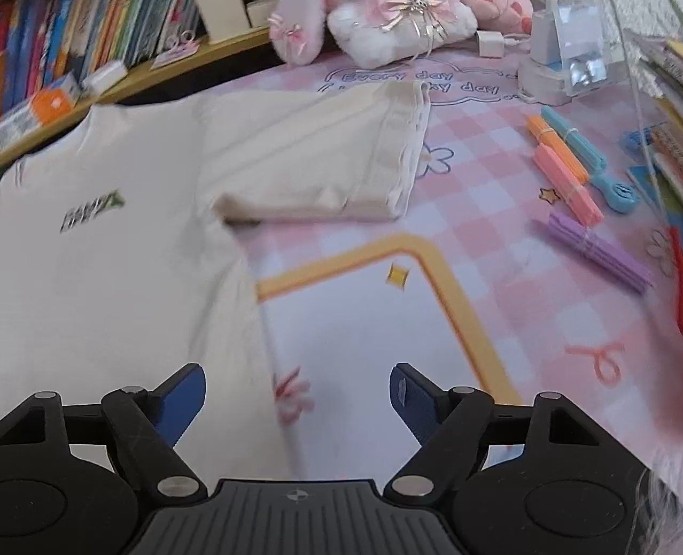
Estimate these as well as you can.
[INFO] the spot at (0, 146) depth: 0.39 metres
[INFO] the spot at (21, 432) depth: 0.06 metres
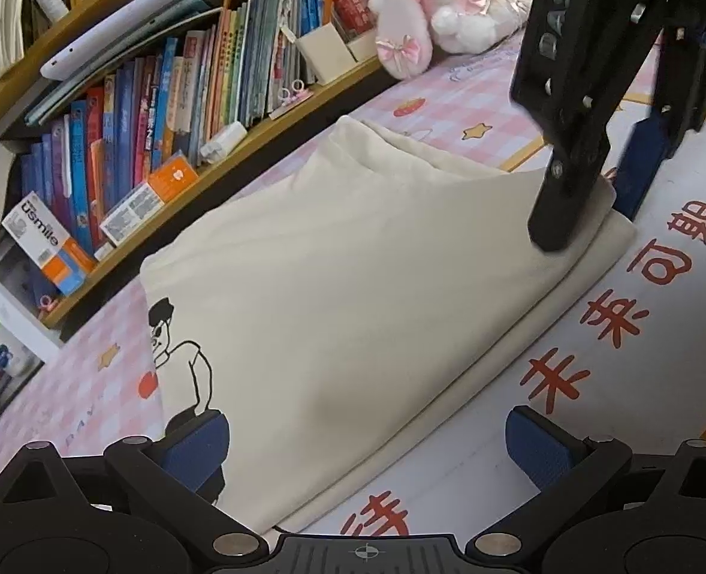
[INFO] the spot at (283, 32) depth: 0.54 metres
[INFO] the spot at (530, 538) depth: 0.06 metres
